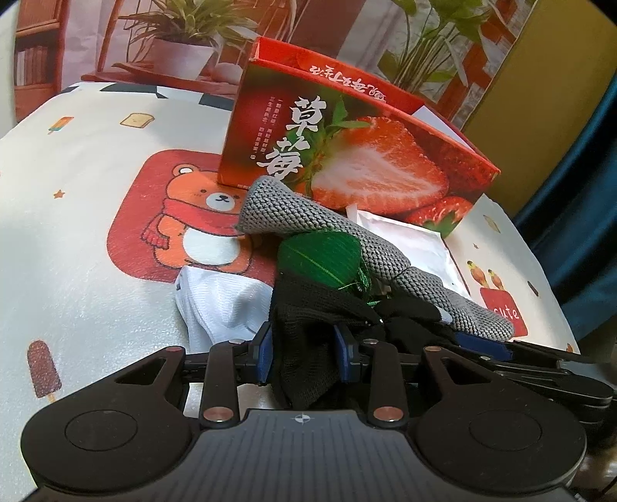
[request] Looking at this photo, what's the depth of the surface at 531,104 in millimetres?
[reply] Approximately 485 millimeters.
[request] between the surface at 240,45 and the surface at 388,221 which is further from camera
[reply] Looks like the surface at 240,45.
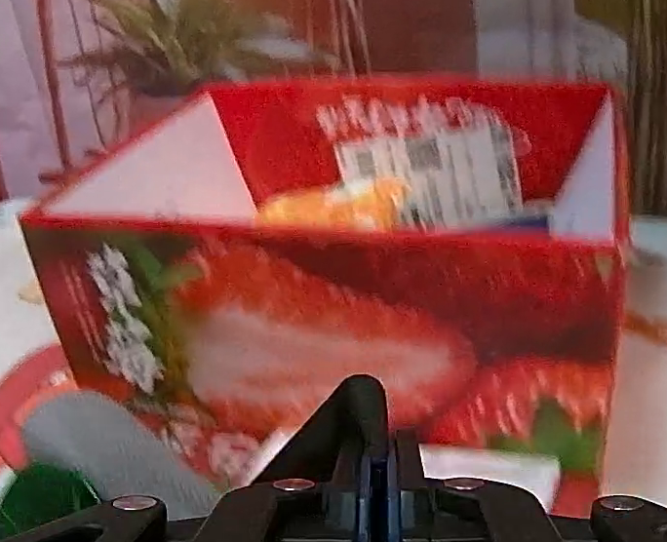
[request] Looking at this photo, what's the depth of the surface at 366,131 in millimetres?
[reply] Approximately 526 millimeters.
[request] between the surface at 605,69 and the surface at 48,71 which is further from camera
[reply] Looks like the surface at 48,71.
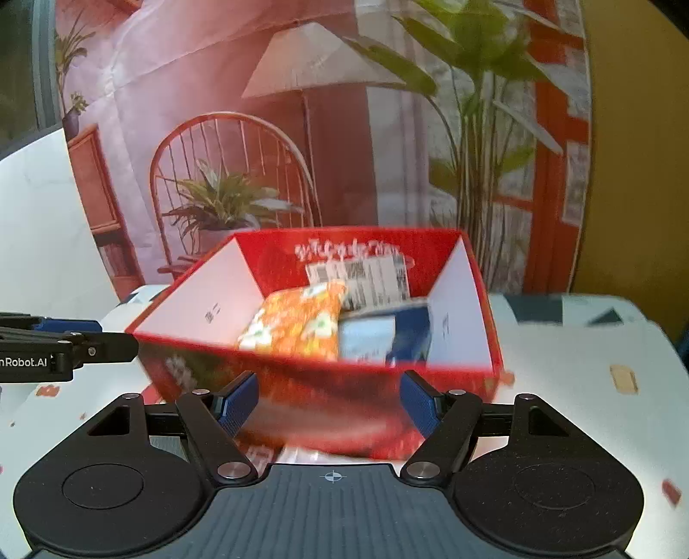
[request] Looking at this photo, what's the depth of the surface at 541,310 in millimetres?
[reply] Approximately 412 millimeters.
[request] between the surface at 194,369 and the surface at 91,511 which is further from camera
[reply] Looks like the surface at 194,369.
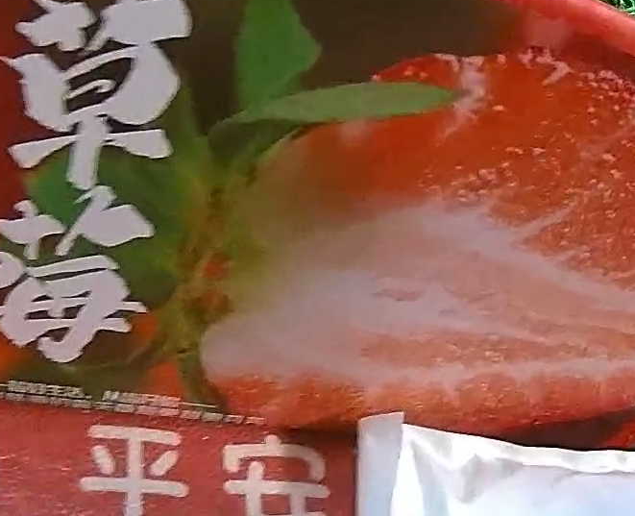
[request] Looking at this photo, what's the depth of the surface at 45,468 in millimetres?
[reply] Approximately 148 millimeters.
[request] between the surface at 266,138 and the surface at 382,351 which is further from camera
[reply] Looks like the surface at 382,351.
